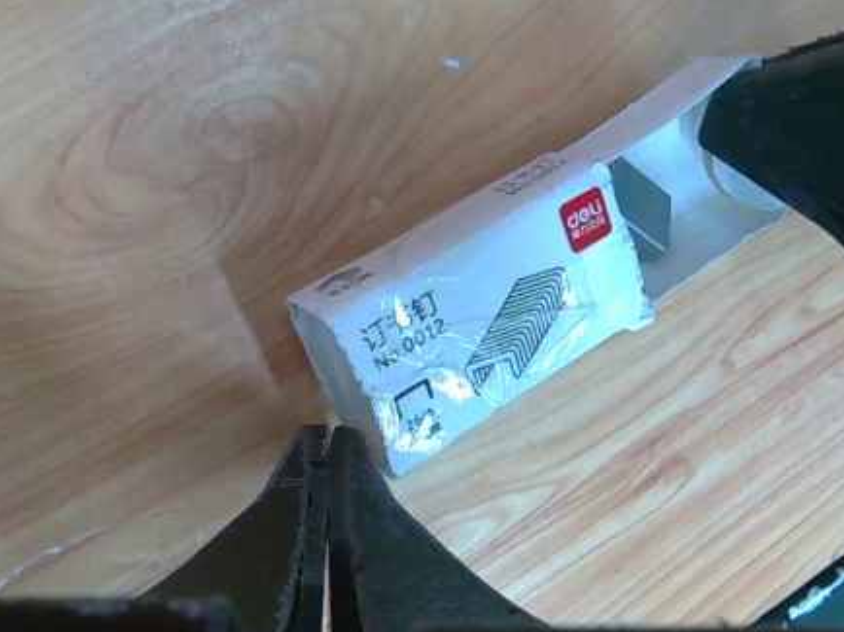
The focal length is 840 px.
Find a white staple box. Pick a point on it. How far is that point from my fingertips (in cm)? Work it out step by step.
Where the fingertips would meet: at (326, 443), depth ≈ 14.9 cm
White staple box: at (471, 308), depth ≈ 13.0 cm
Forward = object depth - fingertip depth = 13.0 - 14.9 = -1.9 cm
Right of the fingertips ≈ 2.3 cm
Down from the fingertips ≈ -2.3 cm
Total distance = √(forward² + right² + down²) = √((-1.9)² + 2.3² + (-2.3)²) = 3.8 cm
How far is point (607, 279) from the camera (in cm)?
13.8
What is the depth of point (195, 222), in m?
0.135
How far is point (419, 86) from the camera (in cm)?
14.3
